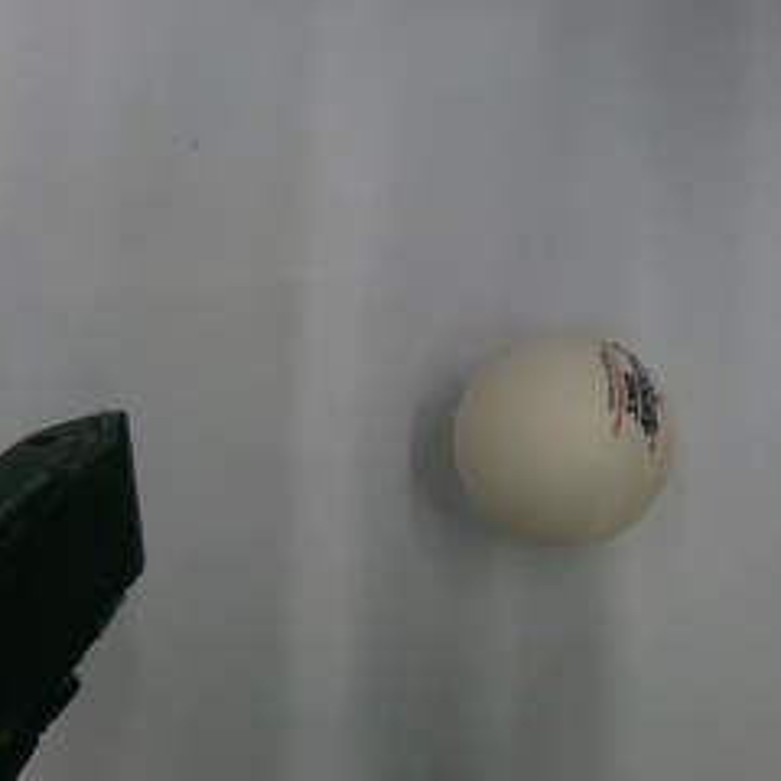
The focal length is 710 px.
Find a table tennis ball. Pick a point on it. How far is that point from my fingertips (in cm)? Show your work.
Where the fingertips would meet: pixel (479, 437), depth ≈ 11.4 cm
Table tennis ball: pixel (561, 421), depth ≈ 11.8 cm
Forward = object depth − fingertip depth = 11.8 − 11.4 = 0.4 cm
Right of the fingertips ≈ 1.4 cm
Down from the fingertips ≈ -0.2 cm
Total distance = √(forward² + right² + down²) = √(0.4² + 1.4² + (-0.2)²) = 1.5 cm
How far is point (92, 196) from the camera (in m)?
0.168
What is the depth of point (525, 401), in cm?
12.1
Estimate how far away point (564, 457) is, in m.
0.118
